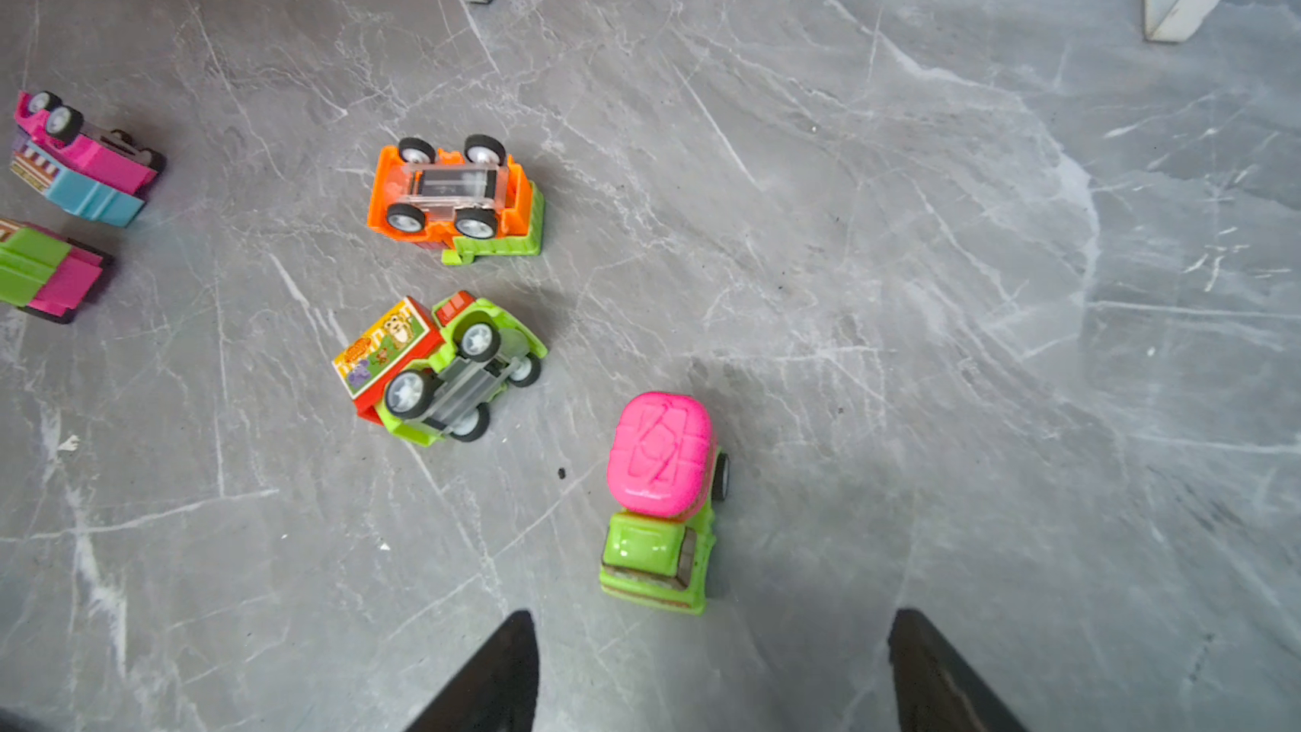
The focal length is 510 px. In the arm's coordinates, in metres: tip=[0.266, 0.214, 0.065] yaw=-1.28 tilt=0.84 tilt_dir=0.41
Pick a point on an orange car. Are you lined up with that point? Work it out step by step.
Orange car: at (451, 192)
Where the gripper would land, going straight down: (734, 605)
Offset right in the image ~ -0.088 m
Offset up in the image ~ 0.117 m
Image right, in the arm's axes = (cos(yaw), sin(yaw)) = (cos(-1.28), sin(-1.28)) = (0.287, -0.958)
Image up, in the arm's axes = (-sin(yaw), cos(yaw)) = (0.958, 0.287)
Move = offset right * image right + offset up * image up = -0.088 * (0.287, -0.958) + 0.117 * (0.958, 0.287) = (0.087, 0.118) m
New position = tip + move = (0.266, 0.214) + (0.087, 0.118) = (0.353, 0.332) m
Length of the move = sqrt(0.087**2 + 0.118**2) = 0.147 m
Lined up (within 0.02 m)? 0.147 >= 0.02, so no
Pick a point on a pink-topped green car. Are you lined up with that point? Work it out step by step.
Pink-topped green car: at (660, 504)
Where the gripper would land, going straight down: (734, 605)
Offset right in the image ~ -0.014 m
Offset up in the image ~ 0.023 m
Image right, in the arm's axes = (cos(yaw), sin(yaw)) = (cos(-1.28), sin(-1.28)) = (0.287, -0.958)
Image up, in the arm's axes = (-sin(yaw), cos(yaw)) = (0.958, 0.287)
Move = offset right * image right + offset up * image up = -0.014 * (0.287, -0.958) + 0.023 * (0.958, 0.287) = (0.018, 0.020) m
New position = tip + move = (0.266, 0.214) + (0.018, 0.020) = (0.284, 0.234) m
Length of the move = sqrt(0.018**2 + 0.020**2) = 0.027 m
Lined up (within 0.02 m)? 0.027 >= 0.02, so no
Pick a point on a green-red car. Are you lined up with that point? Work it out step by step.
Green-red car: at (439, 367)
Where the gripper would land, going straight down: (734, 605)
Offset right in the image ~ -0.081 m
Offset up in the image ~ 0.061 m
Image right, in the arm's axes = (cos(yaw), sin(yaw)) = (cos(-1.28), sin(-1.28)) = (0.287, -0.958)
Image up, in the arm's axes = (-sin(yaw), cos(yaw)) = (0.958, 0.287)
Move = offset right * image right + offset up * image up = -0.081 * (0.287, -0.958) + 0.061 * (0.958, 0.287) = (0.035, 0.095) m
New position = tip + move = (0.266, 0.214) + (0.035, 0.095) = (0.301, 0.309) m
Length of the move = sqrt(0.035**2 + 0.095**2) = 0.101 m
Lined up (within 0.02 m)? 0.101 >= 0.02, so no
